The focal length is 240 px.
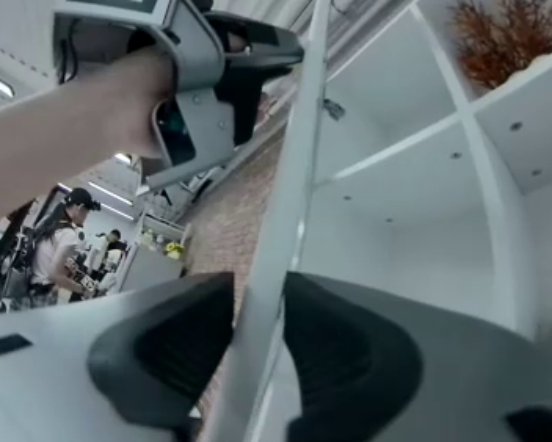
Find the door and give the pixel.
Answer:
[292,220]

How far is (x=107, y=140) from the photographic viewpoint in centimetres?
11.1

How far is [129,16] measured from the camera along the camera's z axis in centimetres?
7.6

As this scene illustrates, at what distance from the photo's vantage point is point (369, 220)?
0.488 meters

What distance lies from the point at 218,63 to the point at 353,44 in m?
1.246

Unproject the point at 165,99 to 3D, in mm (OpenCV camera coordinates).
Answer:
(-67, -70, 119)

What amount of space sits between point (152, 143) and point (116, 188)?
20.347 ft

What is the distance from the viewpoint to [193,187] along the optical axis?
3.049 m

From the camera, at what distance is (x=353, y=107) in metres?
0.563

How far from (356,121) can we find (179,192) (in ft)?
11.357

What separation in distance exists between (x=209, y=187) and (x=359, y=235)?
3043mm

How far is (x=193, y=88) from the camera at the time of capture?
4.54 inches

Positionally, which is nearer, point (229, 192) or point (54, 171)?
point (54, 171)

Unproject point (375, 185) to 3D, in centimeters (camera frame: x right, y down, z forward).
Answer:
(16.3, -5.2, 37.4)

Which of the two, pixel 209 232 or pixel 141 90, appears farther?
pixel 209 232

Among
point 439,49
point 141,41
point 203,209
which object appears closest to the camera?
point 141,41

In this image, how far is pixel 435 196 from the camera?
1.190 feet

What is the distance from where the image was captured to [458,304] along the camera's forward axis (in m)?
0.367
